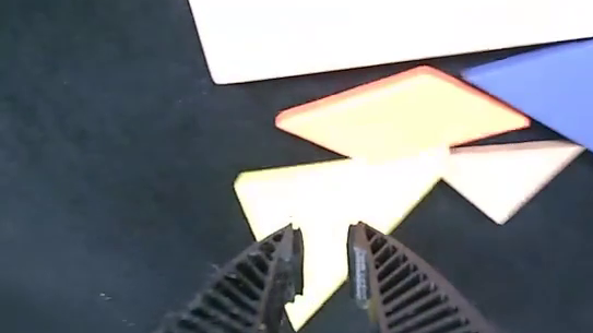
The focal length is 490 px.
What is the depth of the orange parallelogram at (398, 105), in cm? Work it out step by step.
Real span ≈ 2.7 cm
Edges: (391, 76), (410, 154)
Span in pixels = sqrt((410 - 391)^2 + (154 - 76)^2) = 80 px
Distance from the camera = focal length * real span / span in pixels = 490 * 2.7 / 80 = 16.5 cm
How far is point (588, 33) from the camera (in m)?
0.142
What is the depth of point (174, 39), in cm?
15.2
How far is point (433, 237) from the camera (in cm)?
18.5
